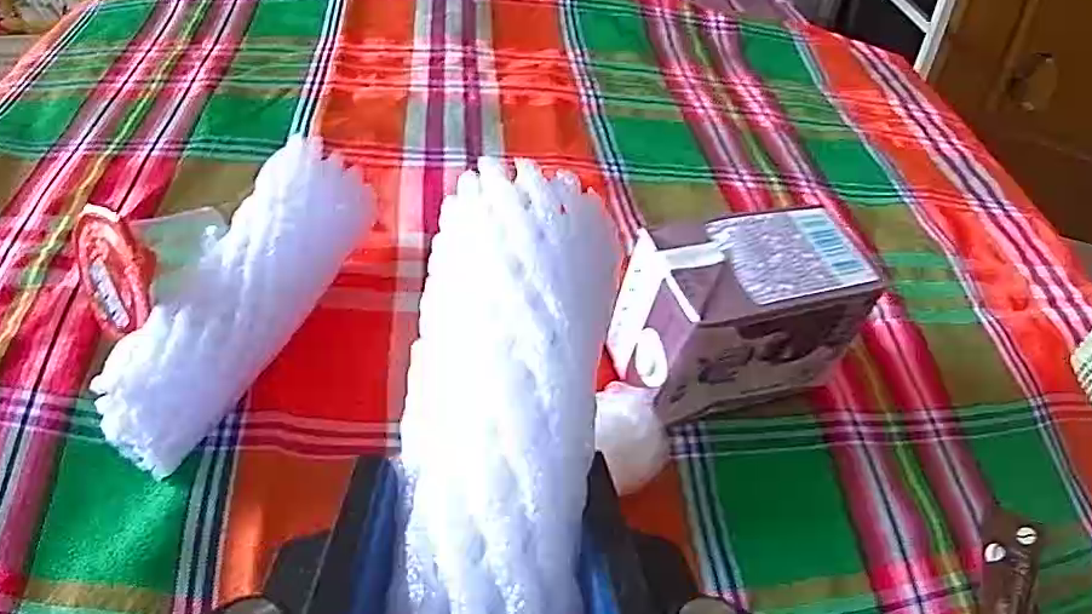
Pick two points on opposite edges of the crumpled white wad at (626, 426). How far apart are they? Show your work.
Physical size ≈ 2.9 cm
Edge pixels: (610, 383), (647, 483)
Size in the image = √((647 - 610)² + (483 - 383)²) = 107 px
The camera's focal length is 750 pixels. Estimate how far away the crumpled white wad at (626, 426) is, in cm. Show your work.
Depth = focal length × physical size / size in the image = 750 × 2.9 / 107 = 20.3 cm
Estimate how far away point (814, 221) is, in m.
0.210
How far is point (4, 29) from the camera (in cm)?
103.4
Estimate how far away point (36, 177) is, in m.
0.272
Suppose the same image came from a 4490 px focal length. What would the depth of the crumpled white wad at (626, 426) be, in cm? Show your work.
Depth = focal length × physical size / size in the image = 4490 × 2.9 / 107 = 121.7 cm
